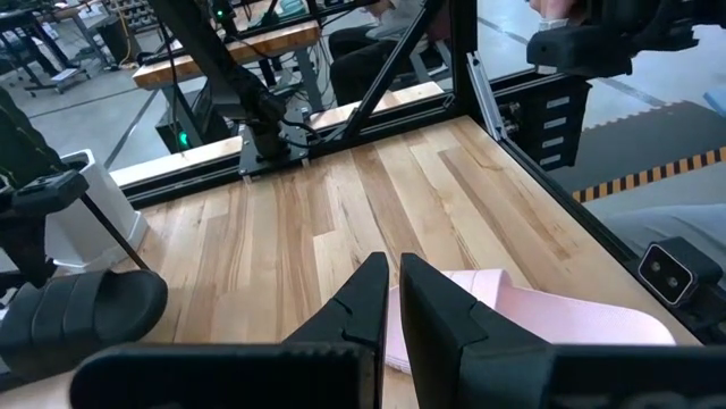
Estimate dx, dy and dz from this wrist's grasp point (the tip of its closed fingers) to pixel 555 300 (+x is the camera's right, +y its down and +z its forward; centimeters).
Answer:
(16.5, 6.6, 22.6)

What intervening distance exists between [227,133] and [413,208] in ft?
6.475

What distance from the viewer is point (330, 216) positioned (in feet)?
1.764

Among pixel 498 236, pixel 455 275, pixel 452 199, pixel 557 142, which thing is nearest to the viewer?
pixel 455 275

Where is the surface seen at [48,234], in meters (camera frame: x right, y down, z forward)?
(-0.426, 0.036, 0.488)

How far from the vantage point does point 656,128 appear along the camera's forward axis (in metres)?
1.588

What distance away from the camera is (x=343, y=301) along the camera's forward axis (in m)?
0.073

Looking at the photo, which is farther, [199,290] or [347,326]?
[199,290]

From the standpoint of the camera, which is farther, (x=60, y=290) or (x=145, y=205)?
(x=145, y=205)

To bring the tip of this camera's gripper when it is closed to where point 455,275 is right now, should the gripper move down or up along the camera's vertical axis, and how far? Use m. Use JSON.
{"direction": "down", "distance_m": 0.045}

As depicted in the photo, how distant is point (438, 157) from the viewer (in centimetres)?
59.5

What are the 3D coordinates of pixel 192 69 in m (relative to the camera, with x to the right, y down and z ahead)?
(-0.708, -0.562, 1.490)

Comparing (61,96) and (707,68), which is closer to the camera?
(707,68)

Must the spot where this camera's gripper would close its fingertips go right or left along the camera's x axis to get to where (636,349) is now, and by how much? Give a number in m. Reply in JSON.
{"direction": "right", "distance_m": 0.016}

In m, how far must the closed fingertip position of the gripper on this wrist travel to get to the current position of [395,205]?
0.418

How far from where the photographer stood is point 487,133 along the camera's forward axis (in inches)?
24.40

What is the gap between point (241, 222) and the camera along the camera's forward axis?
572 millimetres

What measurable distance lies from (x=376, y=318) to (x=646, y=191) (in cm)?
176.7

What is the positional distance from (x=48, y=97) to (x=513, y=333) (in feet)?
20.570

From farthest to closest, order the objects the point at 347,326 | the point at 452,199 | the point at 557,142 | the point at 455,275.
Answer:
the point at 557,142 > the point at 452,199 > the point at 455,275 > the point at 347,326

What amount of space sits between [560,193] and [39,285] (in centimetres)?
60.7

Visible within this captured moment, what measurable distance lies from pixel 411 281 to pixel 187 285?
0.480m

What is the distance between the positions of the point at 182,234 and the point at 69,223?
5.60 inches

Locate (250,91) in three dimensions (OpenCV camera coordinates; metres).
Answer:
(-0.181, -0.182, 0.575)

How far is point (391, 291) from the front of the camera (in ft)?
0.331

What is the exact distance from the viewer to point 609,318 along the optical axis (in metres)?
0.311

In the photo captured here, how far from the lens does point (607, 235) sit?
408 mm
